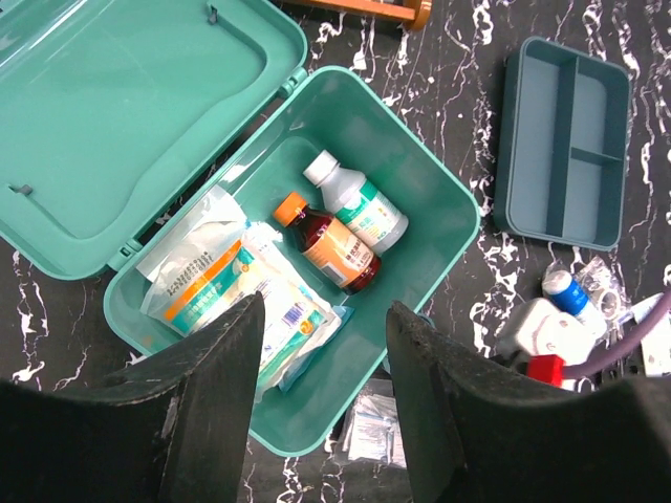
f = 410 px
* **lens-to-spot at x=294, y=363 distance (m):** 0.345
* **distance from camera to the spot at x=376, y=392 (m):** 0.388
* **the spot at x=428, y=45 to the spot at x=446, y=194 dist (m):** 0.214
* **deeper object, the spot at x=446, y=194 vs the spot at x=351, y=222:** spot at x=351, y=222
